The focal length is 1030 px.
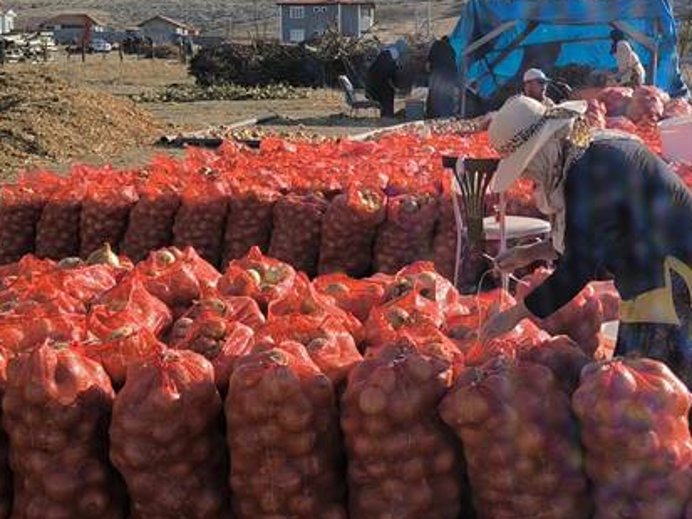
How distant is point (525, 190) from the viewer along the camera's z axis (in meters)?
6.08

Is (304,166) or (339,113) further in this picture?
(339,113)

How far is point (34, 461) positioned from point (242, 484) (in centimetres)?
62

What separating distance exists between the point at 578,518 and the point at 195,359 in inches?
48.9

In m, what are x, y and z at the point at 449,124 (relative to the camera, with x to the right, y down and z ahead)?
(1.44, -1.86, 14.07)

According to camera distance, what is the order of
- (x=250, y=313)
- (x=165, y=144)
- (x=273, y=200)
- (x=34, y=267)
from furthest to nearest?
(x=165, y=144) > (x=273, y=200) > (x=34, y=267) > (x=250, y=313)

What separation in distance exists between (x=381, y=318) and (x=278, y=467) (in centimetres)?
85

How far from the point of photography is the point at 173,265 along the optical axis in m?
4.55

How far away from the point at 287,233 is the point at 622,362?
3427 mm

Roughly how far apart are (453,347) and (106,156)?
12147 millimetres

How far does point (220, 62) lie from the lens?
31887 mm

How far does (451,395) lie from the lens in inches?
119

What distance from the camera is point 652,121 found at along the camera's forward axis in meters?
9.70

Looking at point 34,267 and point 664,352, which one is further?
point 34,267

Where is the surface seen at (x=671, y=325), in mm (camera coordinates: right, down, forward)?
(1066, 216, 3339)

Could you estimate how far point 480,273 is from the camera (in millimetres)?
5402

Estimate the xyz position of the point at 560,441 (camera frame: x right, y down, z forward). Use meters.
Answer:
(0.63, 0.53, 3.00)

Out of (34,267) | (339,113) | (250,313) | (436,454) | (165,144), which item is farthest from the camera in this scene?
(339,113)

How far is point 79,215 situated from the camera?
6.71m

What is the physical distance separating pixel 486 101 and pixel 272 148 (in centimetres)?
996

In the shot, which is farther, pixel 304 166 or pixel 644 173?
pixel 304 166

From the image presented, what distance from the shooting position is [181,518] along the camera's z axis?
10.4 ft

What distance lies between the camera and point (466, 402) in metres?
2.99
